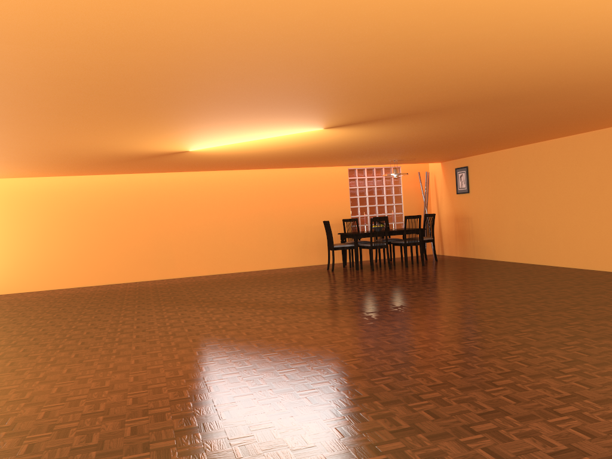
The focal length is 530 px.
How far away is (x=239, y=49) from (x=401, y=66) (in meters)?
0.97

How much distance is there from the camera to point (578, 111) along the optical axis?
4.93 meters

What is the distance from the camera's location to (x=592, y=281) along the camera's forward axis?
18.7ft

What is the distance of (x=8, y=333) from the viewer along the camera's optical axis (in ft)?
15.9

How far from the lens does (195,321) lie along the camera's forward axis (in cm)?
489

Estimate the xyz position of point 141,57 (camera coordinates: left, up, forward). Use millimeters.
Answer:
(787, 821, 2533)

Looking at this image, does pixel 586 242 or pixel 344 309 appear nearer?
pixel 344 309

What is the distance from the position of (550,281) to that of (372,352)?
11.1ft

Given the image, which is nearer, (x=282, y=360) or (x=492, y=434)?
(x=492, y=434)

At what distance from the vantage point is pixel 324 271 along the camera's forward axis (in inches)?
333

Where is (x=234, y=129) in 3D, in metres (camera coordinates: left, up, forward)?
(0.64, 0.89, 4.72)

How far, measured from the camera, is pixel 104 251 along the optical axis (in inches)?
333

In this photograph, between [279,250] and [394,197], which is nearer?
[279,250]

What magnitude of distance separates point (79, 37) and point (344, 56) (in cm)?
126

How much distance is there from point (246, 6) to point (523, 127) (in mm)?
4550

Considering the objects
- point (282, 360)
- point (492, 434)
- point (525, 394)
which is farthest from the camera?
point (282, 360)

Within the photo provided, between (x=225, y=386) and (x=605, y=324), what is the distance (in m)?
2.72

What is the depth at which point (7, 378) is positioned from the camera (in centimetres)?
335

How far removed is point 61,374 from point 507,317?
129 inches

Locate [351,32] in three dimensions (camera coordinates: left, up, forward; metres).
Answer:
(-0.20, 0.88, 2.37)

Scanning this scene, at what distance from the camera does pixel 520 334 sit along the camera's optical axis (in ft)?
11.9

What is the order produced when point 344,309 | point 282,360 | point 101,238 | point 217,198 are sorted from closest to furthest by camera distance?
point 282,360
point 344,309
point 101,238
point 217,198

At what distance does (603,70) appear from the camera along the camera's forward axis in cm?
339
